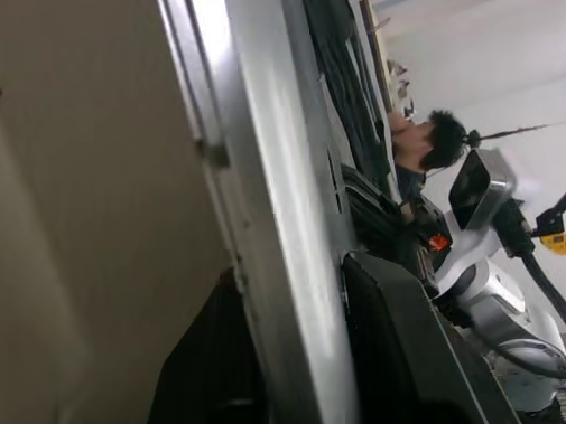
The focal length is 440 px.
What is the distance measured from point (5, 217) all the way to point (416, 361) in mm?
115

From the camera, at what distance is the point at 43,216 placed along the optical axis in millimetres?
123

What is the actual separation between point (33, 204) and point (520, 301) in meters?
0.334

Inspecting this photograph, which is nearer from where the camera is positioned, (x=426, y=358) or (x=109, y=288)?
(x=426, y=358)

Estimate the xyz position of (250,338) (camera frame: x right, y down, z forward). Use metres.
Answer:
(-0.005, 0.019, 0.064)

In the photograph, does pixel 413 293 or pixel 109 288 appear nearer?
pixel 413 293

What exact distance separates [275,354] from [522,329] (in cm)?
32.2

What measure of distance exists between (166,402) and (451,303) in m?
0.294

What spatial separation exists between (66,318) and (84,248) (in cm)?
2.1

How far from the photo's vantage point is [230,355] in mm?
63

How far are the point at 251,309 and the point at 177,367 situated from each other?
0.054 ft

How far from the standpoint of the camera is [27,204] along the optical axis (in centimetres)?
12.3

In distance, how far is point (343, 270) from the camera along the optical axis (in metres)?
0.082

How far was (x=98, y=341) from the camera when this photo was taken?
0.122m

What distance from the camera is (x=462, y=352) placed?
6.4 cm

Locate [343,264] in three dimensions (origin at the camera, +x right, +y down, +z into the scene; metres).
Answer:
(0.011, 0.010, 0.083)

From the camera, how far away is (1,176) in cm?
12.1

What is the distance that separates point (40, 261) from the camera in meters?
0.122

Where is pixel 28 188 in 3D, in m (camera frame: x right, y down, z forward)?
(-0.073, -0.007, 0.123)

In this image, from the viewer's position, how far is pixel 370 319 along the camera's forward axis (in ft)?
0.224

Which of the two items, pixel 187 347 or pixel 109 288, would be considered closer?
pixel 187 347
